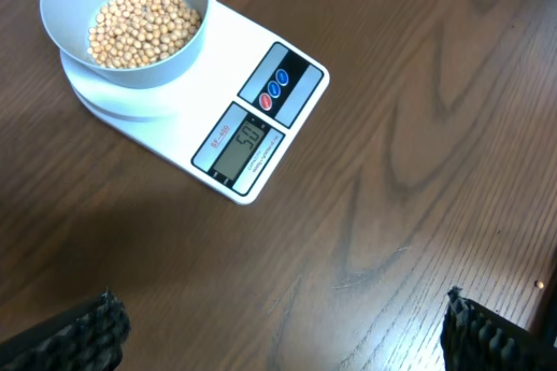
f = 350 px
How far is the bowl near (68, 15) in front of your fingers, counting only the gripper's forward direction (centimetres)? Depth-wise, along the approach, the bowl lies in front of the fingers by 22.3 centimetres.
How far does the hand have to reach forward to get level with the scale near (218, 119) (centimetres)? The fingertips would come level with the scale after a forward move of 22.8 centimetres.
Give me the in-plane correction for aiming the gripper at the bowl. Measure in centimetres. To point right at the bowl, I need to shift 16.6 centimetres left and 7.8 centimetres up.
